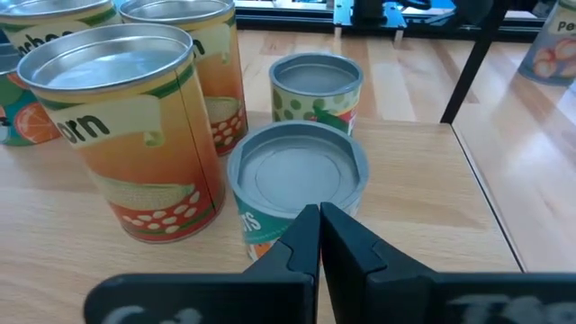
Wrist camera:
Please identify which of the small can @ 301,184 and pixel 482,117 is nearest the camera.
the small can @ 301,184
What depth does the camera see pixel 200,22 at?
159 mm
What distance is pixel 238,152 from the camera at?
138 mm
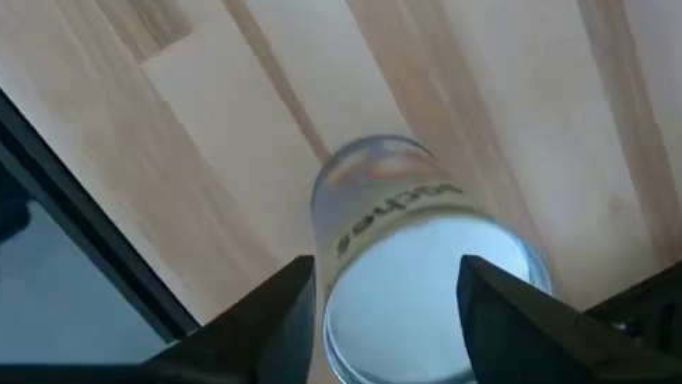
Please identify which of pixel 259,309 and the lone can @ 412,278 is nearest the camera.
pixel 259,309
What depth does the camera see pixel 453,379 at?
135 mm
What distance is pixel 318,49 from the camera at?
196 mm
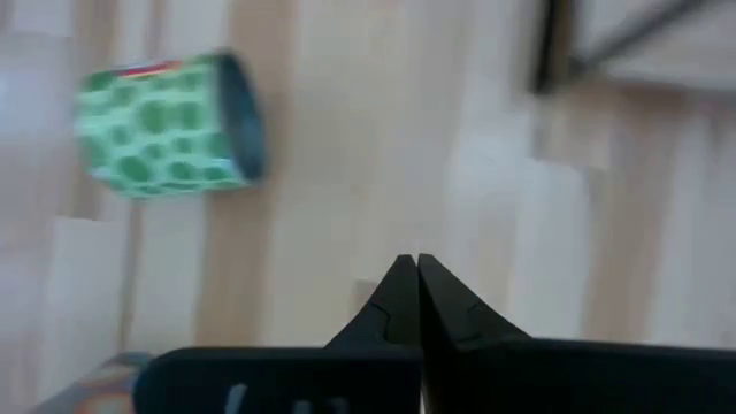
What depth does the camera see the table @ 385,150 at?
211 mm
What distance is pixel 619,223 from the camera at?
210 mm
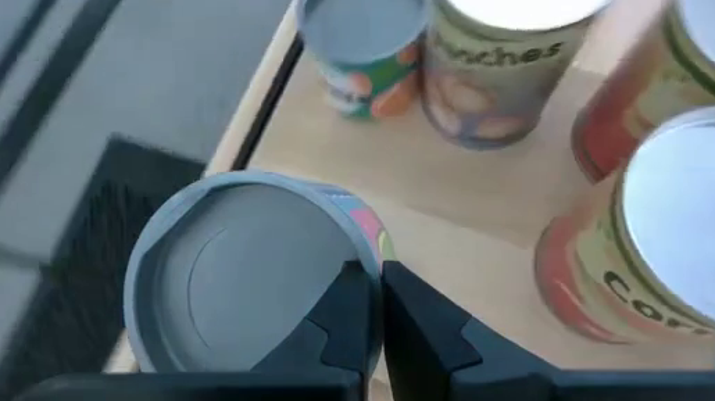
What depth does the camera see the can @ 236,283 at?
118 mm
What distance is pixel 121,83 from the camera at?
1322 mm
